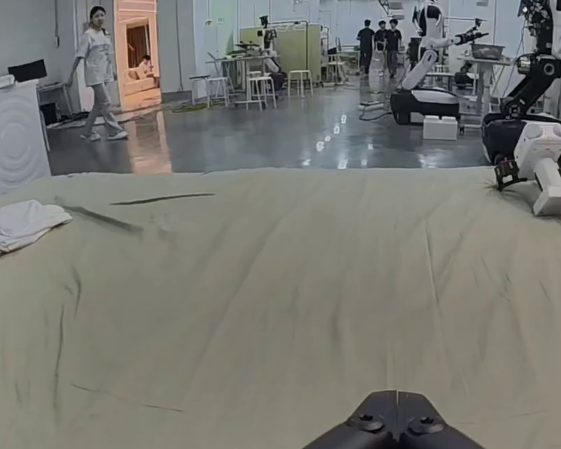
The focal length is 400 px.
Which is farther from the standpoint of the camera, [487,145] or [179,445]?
[487,145]

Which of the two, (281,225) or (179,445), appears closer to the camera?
(179,445)

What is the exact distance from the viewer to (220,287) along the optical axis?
546 millimetres

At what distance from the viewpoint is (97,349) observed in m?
0.448

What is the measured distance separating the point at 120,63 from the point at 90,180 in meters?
6.808

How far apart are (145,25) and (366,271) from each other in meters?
7.728

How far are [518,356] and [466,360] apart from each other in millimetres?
59

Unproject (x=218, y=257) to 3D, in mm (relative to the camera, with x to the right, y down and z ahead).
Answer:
(-100, 51, 627)

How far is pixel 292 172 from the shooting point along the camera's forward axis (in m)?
0.995

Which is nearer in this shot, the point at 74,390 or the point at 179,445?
the point at 179,445

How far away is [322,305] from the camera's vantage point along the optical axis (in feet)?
1.584

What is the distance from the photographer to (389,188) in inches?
32.84

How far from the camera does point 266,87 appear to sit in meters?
5.823

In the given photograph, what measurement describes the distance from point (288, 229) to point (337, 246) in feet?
0.368

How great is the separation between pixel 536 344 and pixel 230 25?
25.308 feet

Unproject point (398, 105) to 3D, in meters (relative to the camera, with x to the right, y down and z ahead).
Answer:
(1.134, -1.201, 3.705)

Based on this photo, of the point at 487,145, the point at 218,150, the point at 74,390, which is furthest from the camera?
the point at 218,150

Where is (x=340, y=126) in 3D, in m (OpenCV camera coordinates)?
(0.587, -1.015, 3.986)

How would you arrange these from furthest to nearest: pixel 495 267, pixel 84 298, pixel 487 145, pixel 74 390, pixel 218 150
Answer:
pixel 218 150
pixel 487 145
pixel 84 298
pixel 495 267
pixel 74 390

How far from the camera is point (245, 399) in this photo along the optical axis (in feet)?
1.195

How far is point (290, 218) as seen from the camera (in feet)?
2.401

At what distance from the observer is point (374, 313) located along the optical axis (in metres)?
0.456

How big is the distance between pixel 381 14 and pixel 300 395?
23.347 ft
